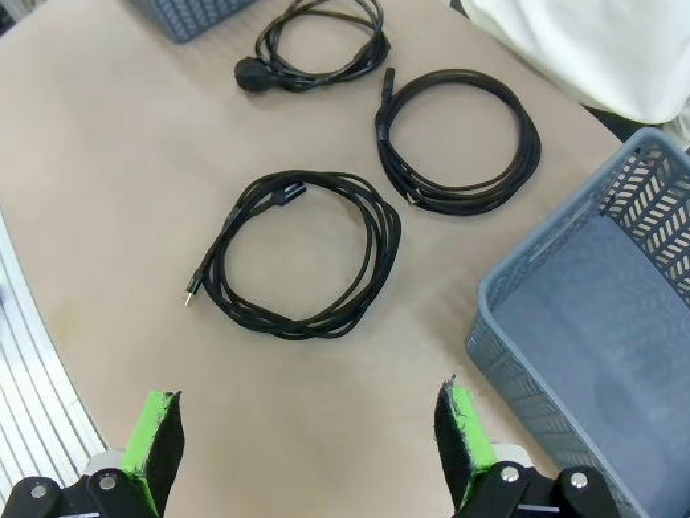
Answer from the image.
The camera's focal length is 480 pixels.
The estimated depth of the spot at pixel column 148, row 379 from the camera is 40.5 centimetres.
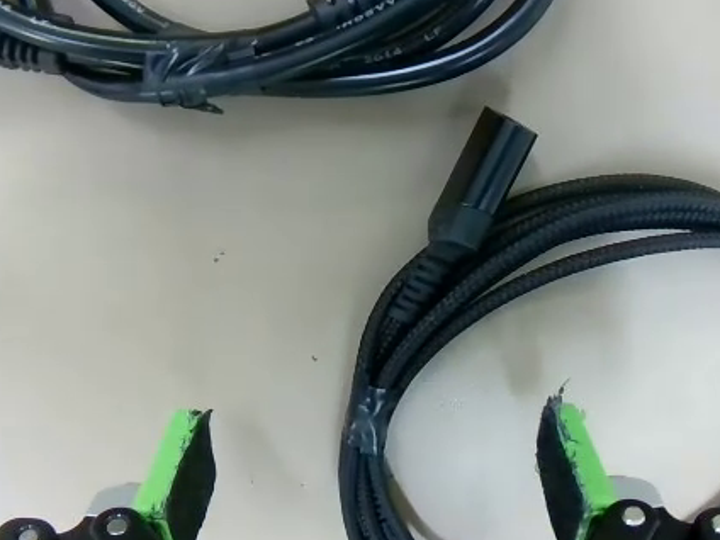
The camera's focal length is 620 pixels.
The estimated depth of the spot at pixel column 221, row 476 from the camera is 18.2 centimetres.
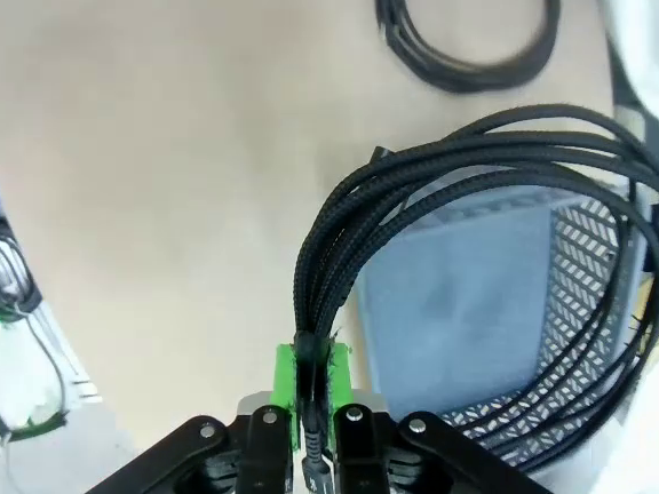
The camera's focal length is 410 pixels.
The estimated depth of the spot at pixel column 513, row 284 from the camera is 39.0 centimetres.
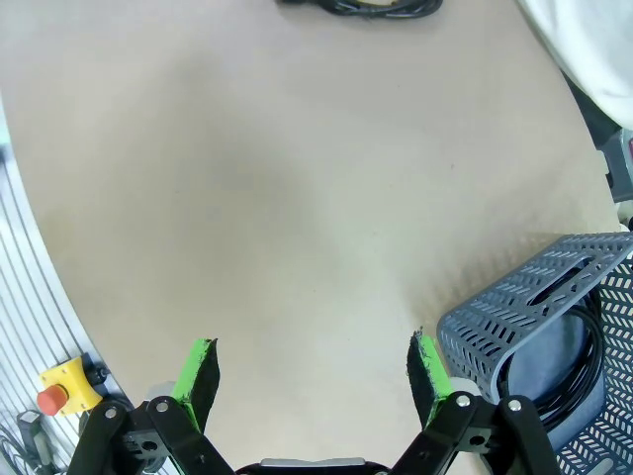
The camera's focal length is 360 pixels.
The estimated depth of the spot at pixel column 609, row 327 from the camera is 31.2 centimetres.
